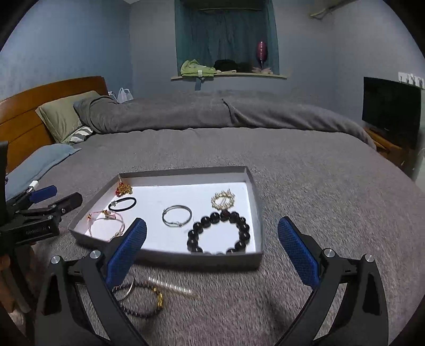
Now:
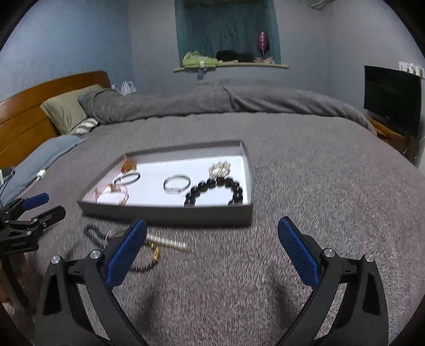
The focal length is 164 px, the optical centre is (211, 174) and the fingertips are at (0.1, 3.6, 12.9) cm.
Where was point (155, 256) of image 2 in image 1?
[159, 303]
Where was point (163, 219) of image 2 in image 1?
[165, 262]
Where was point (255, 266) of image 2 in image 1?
[264, 313]
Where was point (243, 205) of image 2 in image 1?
[251, 252]
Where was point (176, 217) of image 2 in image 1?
[179, 261]
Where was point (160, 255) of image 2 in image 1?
[164, 301]
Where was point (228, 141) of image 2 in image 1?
[232, 167]
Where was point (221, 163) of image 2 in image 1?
[225, 192]
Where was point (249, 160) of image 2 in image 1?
[255, 189]
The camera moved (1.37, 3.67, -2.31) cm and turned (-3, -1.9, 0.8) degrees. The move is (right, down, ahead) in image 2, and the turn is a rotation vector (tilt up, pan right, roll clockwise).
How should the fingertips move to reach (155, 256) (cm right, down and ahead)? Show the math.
Same point in image 1: (159, 303)
Lens distortion: too large to triangulate
Estimated depth ≈ 15.6 cm
Right of the camera ≈ -6.1 cm
Down from the camera ≈ 9.0 cm
Offset = (right, down, depth) − fingertips = (-6.1, 9.0, 15.6) − (0.1, 3.6, 12.9) = (-6.2, 5.4, 2.7) cm
Between the fingers? no
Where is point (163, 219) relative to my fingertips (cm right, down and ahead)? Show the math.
Same point in image 1: (165, 262)
Lens distortion: too large to triangulate
Estimated depth ≈ 19.3 cm
Right of the camera ≈ -5.9 cm
Down from the camera ≈ 5.6 cm
Offset = (right, down, depth) − fingertips = (-5.9, 5.6, 19.3) − (0.1, 3.6, 12.9) = (-6.0, 2.0, 6.4) cm
Between the fingers? no
